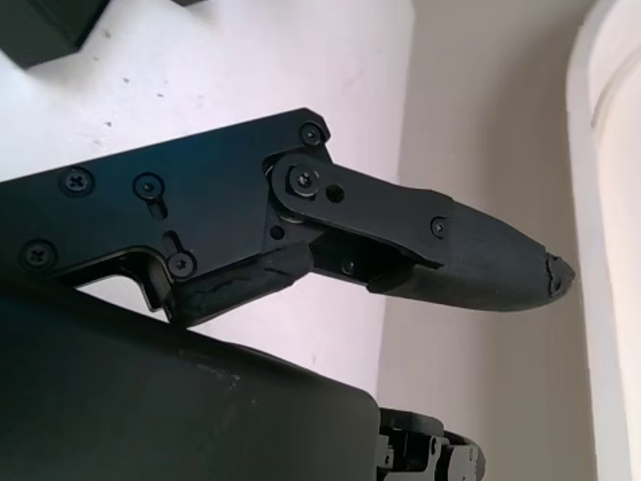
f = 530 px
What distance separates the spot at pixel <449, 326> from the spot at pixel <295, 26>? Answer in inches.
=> approximately 13.4 inches
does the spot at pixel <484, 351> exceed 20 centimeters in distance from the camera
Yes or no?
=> yes
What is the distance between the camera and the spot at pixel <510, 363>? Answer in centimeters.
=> approximately 51.5 centimeters
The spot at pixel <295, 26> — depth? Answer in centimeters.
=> approximately 49.1 centimeters
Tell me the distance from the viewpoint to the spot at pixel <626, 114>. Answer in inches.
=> approximately 24.0 inches
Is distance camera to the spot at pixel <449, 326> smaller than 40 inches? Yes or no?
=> yes
